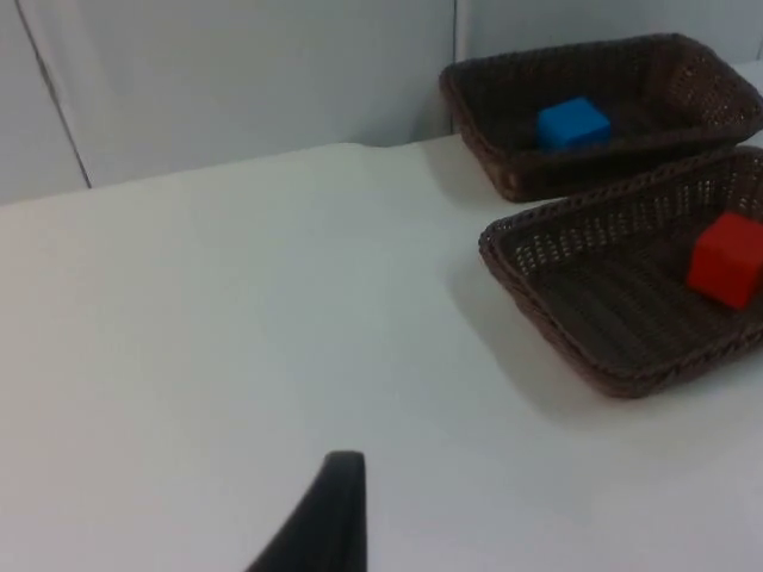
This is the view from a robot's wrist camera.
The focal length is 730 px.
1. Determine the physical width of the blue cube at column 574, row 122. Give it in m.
0.063 m
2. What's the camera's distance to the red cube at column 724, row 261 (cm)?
56.1 cm
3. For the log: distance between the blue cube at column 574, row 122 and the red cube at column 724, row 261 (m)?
0.204 m
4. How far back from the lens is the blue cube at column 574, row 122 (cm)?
68.8 cm
